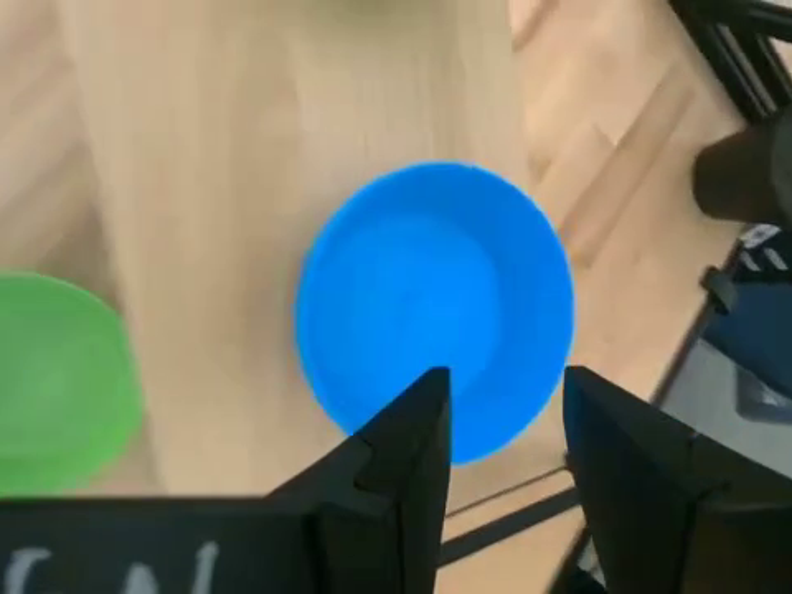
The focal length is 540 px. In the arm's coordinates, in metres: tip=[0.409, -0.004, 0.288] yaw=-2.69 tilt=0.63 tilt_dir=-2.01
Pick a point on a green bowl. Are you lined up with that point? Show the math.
Green bowl: pixel (35, 386)
Where the gripper would land if lowered straight down: (337, 357)
Gap right in the image ≈ -0.129 m
Gap up in the image ≈ -0.022 m
Image right, in the arm's axes = (cos(yaw), sin(yaw)) = (cos(-2.69), sin(-2.69)) = (-0.900, -0.436)
Image up, in the arm's axes = (-sin(yaw), cos(yaw)) = (0.436, -0.900)
Move = gap right * image right + gap up * image up = -0.129 * (-0.900, -0.436) + (-0.022) * (0.436, -0.900) = (0.107, 0.076) m
Goal = tip + move = (0.409, -0.004) + (0.107, 0.076) = (0.516, 0.072) m
Distance to move = sqrt(0.107^2 + 0.076^2) = 0.131 m
Lined up (within 0.02 m)? 0.131 >= 0.02, so no
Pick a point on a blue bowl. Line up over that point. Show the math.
Blue bowl: pixel (434, 289)
Where the gripper would land if lowered straight down: (337, 357)
Gap right in the image ≈ 0.045 m
Gap up in the image ≈ 0.029 m
Image right, in the arm's axes = (cos(yaw), sin(yaw)) = (cos(-2.69), sin(-2.69)) = (-0.900, -0.436)
Image up, in the arm's axes = (-sin(yaw), cos(yaw)) = (0.436, -0.900)
Move = gap right * image right + gap up * image up = 0.045 * (-0.900, -0.436) + 0.029 * (0.436, -0.900) = (-0.028, -0.046) m
Goal = tip + move = (0.409, -0.004) + (-0.028, -0.046) = (0.381, -0.050) m
Distance to move = sqrt((-0.028)^2 + (-0.046)^2) = 0.054 m
Lined up before moving (within 0.02 m)? 0.054 >= 0.02, so no
